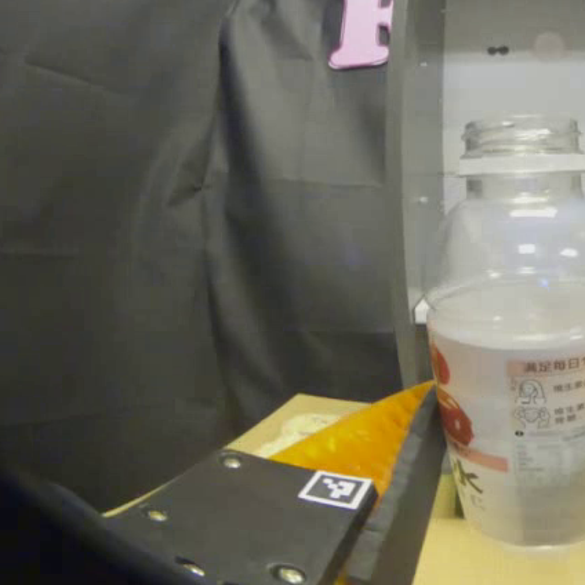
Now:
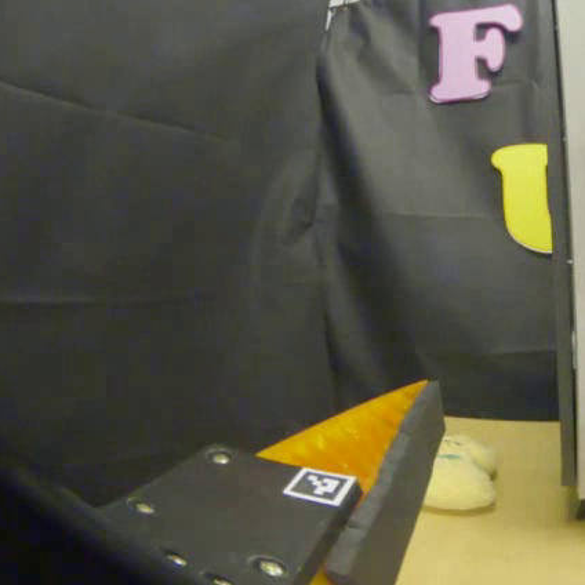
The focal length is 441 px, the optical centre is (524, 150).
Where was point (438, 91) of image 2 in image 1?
[337, 57]
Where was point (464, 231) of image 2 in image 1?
[352, 199]
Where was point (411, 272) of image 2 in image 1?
[297, 242]
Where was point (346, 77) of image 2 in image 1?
[248, 43]
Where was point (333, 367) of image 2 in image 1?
[216, 338]
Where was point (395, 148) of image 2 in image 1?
[288, 113]
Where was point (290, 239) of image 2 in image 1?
[178, 205]
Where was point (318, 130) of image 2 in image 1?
[215, 95]
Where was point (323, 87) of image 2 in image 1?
[225, 52]
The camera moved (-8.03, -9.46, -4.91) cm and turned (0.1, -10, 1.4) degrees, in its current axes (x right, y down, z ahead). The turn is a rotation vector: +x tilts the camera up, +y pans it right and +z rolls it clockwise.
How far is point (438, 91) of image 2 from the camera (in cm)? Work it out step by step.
In image 1: (337, 57)
Lens distortion: too large to triangulate
Estimated depth ~ 133.3 cm
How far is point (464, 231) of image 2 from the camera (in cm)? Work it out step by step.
In image 1: (352, 199)
Lens distortion: too large to triangulate
Estimated depth ~ 115.7 cm
